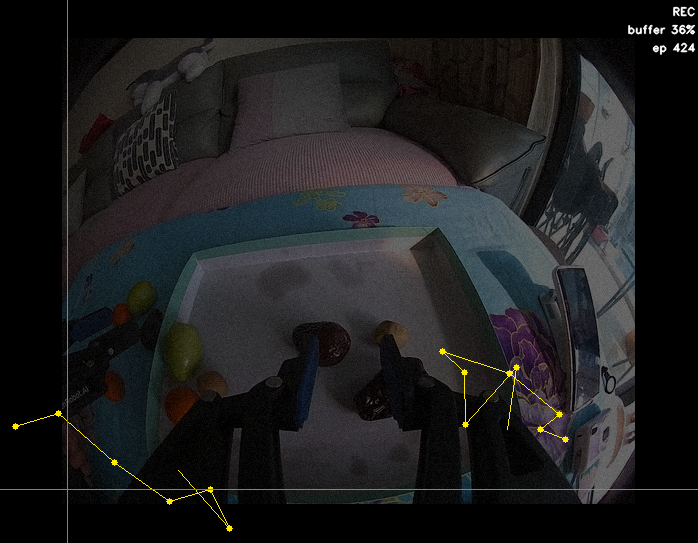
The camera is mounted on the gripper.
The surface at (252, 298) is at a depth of 21 cm.
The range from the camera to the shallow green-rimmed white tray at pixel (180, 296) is 19 cm.
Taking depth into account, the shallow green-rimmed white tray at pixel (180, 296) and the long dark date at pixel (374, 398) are 21 cm apart.
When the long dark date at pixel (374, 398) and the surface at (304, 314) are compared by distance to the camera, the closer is the long dark date at pixel (374, 398).
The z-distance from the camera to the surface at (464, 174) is 41 cm.
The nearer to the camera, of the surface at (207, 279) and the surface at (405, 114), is the surface at (207, 279).
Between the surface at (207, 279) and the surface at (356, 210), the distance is 22 cm.
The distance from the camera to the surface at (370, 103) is 66 cm.
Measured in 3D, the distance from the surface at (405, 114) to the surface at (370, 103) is 17 cm.
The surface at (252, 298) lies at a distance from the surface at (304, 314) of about 6 cm.
